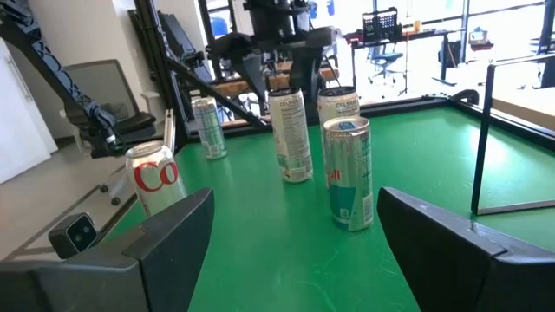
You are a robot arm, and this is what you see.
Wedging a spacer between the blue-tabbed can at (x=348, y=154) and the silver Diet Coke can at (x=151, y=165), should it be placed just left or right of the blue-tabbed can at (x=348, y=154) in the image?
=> left
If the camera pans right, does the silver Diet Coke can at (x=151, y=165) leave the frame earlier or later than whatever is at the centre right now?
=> earlier
